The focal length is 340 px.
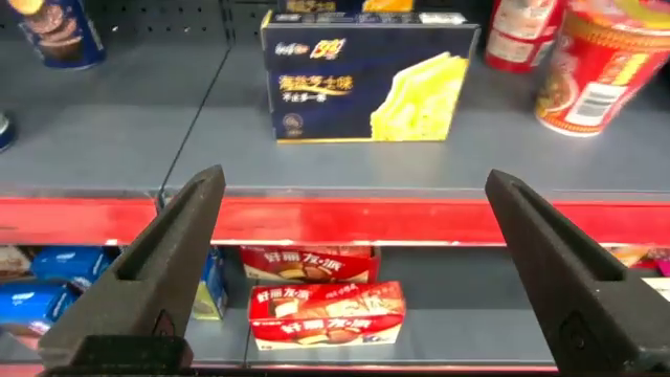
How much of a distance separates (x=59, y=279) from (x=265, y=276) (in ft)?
1.100

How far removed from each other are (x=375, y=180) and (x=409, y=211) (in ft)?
0.128

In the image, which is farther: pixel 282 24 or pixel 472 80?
pixel 472 80

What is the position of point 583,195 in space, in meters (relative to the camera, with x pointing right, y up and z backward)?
(0.216, -0.007, -0.295)

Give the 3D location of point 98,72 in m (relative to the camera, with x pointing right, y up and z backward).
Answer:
(-0.284, 0.139, -0.416)

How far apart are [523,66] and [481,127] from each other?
15.6cm

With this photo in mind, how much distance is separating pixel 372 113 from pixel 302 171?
0.274 feet

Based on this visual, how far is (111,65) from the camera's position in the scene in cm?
43.0

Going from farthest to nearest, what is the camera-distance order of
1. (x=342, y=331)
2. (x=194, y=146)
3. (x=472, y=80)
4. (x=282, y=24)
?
(x=342, y=331), (x=472, y=80), (x=194, y=146), (x=282, y=24)

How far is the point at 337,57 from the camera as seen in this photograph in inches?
10.97

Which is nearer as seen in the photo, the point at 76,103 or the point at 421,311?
the point at 76,103

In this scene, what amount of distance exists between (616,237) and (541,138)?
0.365 feet

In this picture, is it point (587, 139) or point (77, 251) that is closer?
point (587, 139)

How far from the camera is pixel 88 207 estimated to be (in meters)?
0.283

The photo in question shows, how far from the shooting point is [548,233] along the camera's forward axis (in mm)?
92

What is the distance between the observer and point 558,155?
32.9 centimetres

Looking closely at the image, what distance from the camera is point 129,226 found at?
29.1 centimetres

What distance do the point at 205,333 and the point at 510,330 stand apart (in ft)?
1.847

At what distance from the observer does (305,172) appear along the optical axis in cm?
30.4

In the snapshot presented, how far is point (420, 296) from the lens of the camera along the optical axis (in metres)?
0.677

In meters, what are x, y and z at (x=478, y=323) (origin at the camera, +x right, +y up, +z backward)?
(0.276, -0.257, -0.647)

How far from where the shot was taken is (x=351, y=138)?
334 millimetres

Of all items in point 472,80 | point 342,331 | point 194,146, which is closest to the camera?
point 194,146
